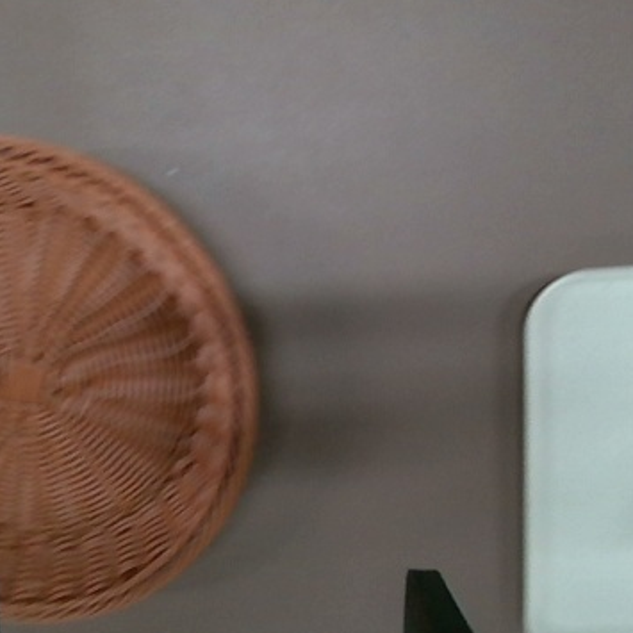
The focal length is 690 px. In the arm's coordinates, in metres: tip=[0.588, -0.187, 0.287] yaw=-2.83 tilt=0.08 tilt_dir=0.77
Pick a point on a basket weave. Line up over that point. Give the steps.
Basket weave: at (9, 355)
Where the gripper would land: (267, 349)
Error right in the picture: about -0.163 m
Error up in the picture: about -0.002 m
Picture right, in the arm's axes = (cos(yaw), sin(yaw)) = (cos(-2.83), sin(-2.83)) = (-0.952, -0.307)
Picture up, in the arm's axes = (-sin(yaw), cos(yaw)) = (0.307, -0.952)
Move = error right * picture right + error up * picture up = -0.163 * (-0.952, -0.307) + (-0.002) * (0.307, -0.952) = (0.155, 0.052) m
Target = tip + move = (0.588, -0.187) + (0.155, 0.052) = (0.743, -0.135) m
Length of the move = sqrt(0.155^2 + 0.052^2) = 0.163 m
Lined up before moving (within 0.02 m)? 0.163 >= 0.02, so no
